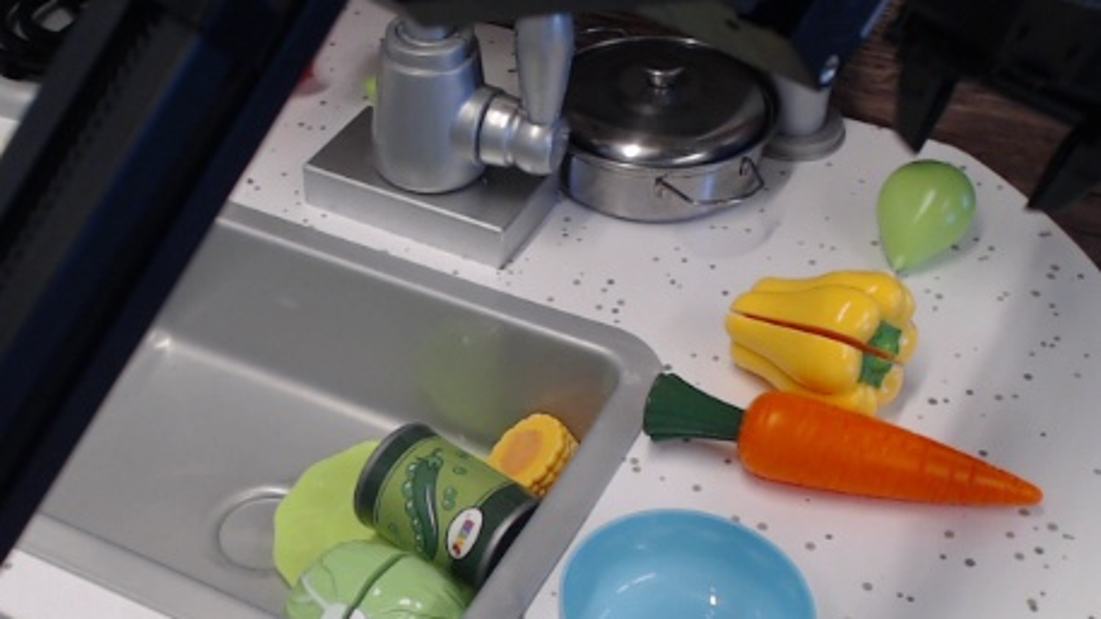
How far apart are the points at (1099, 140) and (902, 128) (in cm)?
7.2
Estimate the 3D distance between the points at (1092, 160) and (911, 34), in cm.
7.5
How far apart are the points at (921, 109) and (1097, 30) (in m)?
0.076
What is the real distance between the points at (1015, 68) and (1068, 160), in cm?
4.3
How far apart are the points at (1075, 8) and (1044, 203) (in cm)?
10.5
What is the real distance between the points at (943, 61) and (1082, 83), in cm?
4.7
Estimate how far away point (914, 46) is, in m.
0.502
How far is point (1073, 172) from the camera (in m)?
0.509
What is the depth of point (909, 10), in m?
0.501
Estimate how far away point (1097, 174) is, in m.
0.504
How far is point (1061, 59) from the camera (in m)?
0.472
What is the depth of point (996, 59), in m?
0.504
